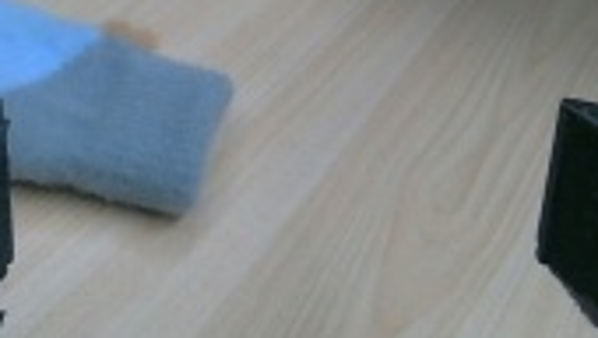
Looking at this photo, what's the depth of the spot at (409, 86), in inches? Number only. 11
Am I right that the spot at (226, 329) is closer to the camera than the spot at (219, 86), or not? Yes
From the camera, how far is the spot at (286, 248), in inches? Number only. 8
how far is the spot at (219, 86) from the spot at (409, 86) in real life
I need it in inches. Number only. 3
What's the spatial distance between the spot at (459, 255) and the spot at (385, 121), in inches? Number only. 2
